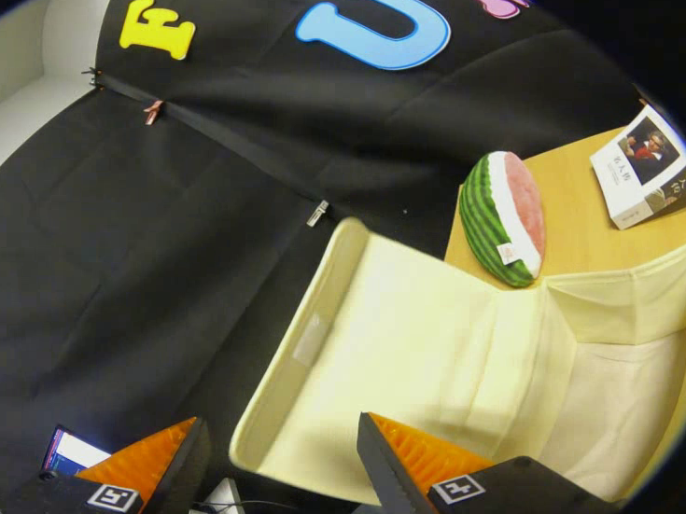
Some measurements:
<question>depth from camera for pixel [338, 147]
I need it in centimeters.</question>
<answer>90.6cm</answer>
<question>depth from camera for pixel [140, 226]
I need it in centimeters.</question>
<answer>80.2cm</answer>
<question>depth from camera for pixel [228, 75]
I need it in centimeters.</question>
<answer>75.0cm</answer>
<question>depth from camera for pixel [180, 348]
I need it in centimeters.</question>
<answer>74.6cm</answer>
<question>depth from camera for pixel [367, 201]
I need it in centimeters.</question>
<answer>102.9cm</answer>
